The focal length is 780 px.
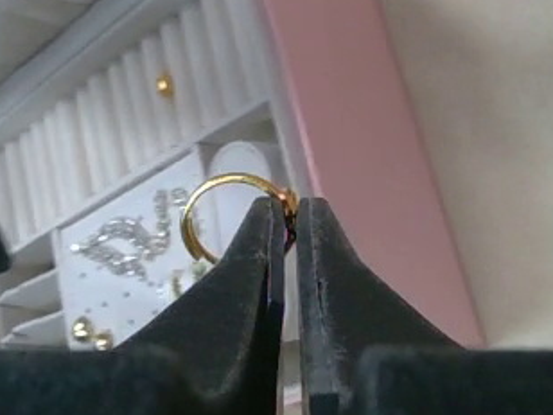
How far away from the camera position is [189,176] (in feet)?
1.031

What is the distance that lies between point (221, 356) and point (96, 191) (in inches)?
11.88

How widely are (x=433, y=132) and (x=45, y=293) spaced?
0.206 meters

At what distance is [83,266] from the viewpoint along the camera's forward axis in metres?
0.359

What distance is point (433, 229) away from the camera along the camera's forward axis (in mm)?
309

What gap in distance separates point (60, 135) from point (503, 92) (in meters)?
0.215

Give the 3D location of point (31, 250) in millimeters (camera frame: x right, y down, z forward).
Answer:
(-122, 21, 397)

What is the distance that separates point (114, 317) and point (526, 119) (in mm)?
190

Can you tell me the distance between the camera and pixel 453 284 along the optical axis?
0.305 metres

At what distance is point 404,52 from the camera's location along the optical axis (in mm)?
331

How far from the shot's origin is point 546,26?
288 millimetres

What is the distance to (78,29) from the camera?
347mm

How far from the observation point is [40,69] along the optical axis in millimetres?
372

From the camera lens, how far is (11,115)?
40.0 cm

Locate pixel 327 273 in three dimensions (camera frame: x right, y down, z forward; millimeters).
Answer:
(7, 8, 102)

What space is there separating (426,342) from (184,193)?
241 millimetres

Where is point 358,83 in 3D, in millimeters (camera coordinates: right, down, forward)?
(32, -49, 305)
